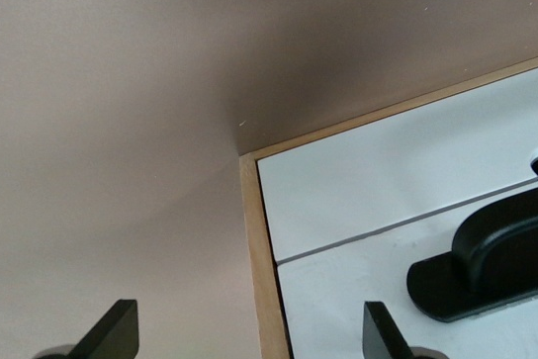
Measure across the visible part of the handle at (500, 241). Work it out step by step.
Real span ≈ 4.5 cm
Edges: (489, 205), (520, 300)
Apparent span = √((520 - 489)² + (300 - 205)²) = 100 px
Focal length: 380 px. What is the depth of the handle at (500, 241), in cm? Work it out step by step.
Depth = focal length · real span / apparent span = 380 · 4.5 / 100 = 17.1 cm
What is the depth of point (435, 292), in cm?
17.8
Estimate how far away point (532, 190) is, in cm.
17.0
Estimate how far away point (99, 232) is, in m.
0.309
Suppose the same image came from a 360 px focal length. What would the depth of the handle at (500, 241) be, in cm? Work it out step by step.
Depth = focal length · real span / apparent span = 360 · 4.5 / 100 = 16.2 cm
